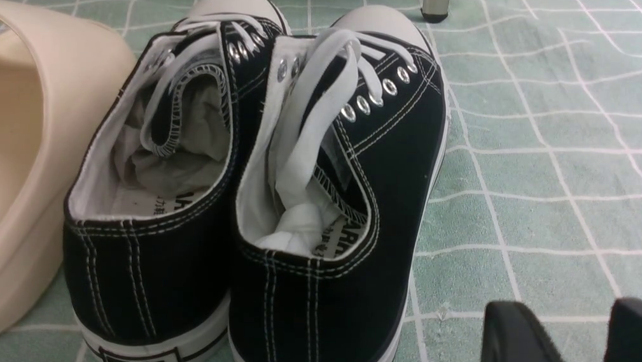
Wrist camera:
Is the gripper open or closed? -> The gripper is open.
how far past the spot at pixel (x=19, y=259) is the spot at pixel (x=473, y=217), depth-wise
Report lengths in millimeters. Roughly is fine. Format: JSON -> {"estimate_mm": 66}
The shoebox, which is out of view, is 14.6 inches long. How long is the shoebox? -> 14.6 inches
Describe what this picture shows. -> A pair of black sneakers with white laces sits on a green surface with white grid lines, next to a cream-coloured item at the left, with dark gripper tips at the bottom right.
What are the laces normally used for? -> Fastening the shoes on the feet
